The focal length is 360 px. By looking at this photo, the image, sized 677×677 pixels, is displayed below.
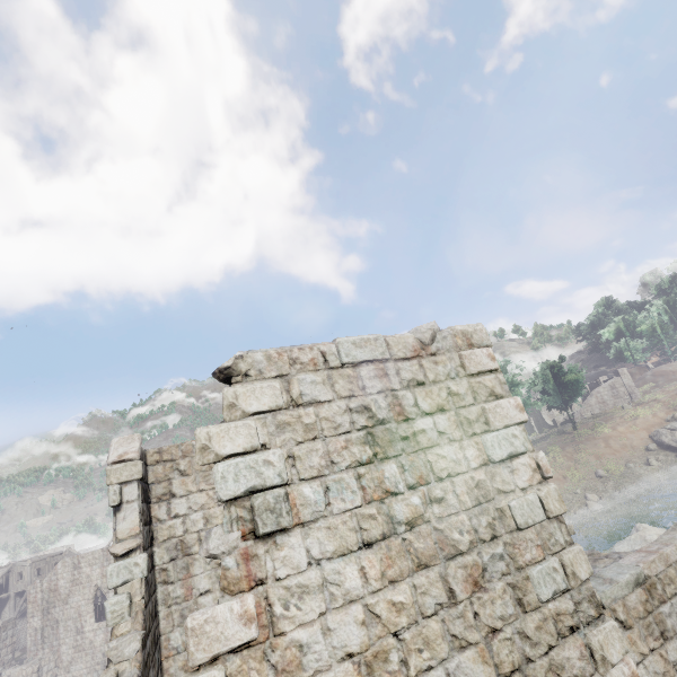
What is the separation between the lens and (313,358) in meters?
4.67

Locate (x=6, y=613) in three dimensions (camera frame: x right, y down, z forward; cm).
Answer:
(-3840, 3204, 4111)

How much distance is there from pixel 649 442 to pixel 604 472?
754 cm

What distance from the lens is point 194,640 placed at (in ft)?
10.1

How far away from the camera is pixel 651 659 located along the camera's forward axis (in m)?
5.70

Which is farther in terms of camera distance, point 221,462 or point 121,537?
point 121,537

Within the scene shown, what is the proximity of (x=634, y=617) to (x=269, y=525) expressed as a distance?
22.1ft

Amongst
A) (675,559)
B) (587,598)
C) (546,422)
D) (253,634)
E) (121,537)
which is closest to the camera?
(253,634)

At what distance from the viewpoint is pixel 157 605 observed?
285 inches

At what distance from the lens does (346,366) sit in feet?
15.7

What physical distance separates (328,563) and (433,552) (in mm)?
1285

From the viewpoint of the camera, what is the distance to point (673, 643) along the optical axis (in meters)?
5.96

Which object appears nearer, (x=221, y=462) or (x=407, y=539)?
(x=221, y=462)

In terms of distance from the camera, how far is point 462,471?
15.5 ft

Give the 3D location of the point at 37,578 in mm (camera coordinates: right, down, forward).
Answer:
(-36130, 29111, 42829)

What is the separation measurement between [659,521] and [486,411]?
34000 mm

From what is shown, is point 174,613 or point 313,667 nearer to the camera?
point 313,667

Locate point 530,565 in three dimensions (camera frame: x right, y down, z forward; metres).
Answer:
(2.42, 2.90, 4.47)

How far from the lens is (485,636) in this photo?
393 cm

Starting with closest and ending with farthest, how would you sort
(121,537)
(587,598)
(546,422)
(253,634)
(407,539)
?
1. (253,634)
2. (407,539)
3. (587,598)
4. (121,537)
5. (546,422)

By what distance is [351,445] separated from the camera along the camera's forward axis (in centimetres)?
435

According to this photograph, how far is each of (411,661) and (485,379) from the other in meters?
3.60

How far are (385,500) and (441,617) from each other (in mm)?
1319
